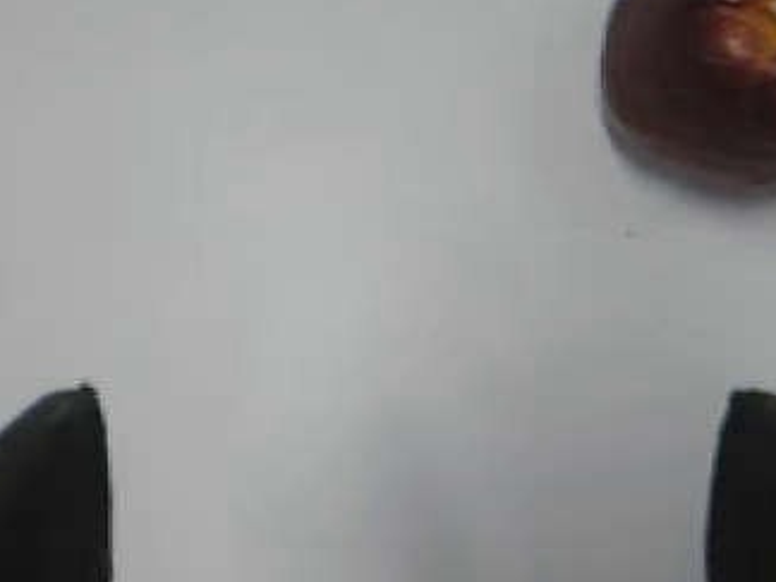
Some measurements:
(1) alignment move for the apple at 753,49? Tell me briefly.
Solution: 8.0 centimeters right and 0.5 centimeters up, roughly.
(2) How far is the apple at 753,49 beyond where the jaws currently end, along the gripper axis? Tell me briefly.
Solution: 15.9 centimeters from the fingertips.
